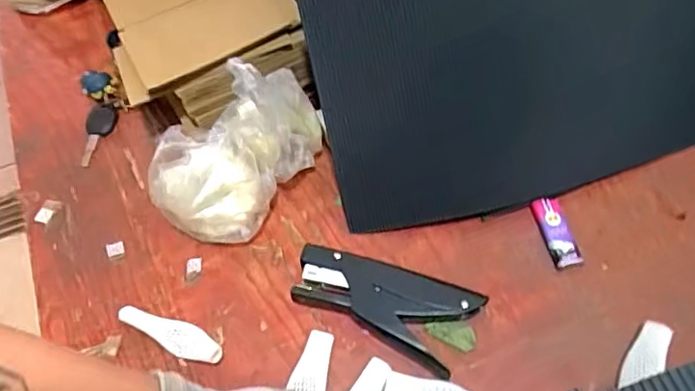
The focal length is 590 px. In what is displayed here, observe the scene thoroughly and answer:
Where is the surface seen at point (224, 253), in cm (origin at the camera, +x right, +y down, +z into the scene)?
(-10.9, 5.2, 53.0)

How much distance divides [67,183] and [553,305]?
0.465 metres

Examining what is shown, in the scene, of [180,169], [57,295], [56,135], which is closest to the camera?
[180,169]

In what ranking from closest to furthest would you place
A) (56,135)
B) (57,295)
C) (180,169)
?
1. (180,169)
2. (57,295)
3. (56,135)

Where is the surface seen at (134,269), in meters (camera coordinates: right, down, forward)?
(-0.192, 0.066, 0.533)

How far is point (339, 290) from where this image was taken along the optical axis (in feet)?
1.602

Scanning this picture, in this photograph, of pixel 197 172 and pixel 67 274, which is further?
pixel 67 274

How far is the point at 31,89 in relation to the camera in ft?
2.121

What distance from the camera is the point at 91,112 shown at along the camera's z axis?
2.013 ft

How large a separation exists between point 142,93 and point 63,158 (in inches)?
5.37

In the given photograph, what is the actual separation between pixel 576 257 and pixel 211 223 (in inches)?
12.20

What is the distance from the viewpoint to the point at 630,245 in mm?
511

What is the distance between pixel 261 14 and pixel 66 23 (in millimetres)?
305

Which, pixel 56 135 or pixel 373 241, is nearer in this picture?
pixel 373 241

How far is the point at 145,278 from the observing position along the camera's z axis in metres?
0.525

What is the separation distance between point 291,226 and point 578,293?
0.252 metres

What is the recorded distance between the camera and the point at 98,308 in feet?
1.685

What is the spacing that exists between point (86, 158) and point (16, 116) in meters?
0.116

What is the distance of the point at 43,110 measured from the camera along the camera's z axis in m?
0.637

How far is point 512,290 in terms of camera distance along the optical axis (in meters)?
0.496

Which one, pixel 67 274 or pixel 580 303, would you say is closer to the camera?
pixel 580 303

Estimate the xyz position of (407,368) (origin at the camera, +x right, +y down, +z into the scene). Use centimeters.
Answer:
(4.7, 13.5, 46.4)

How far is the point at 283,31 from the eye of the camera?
0.547 m
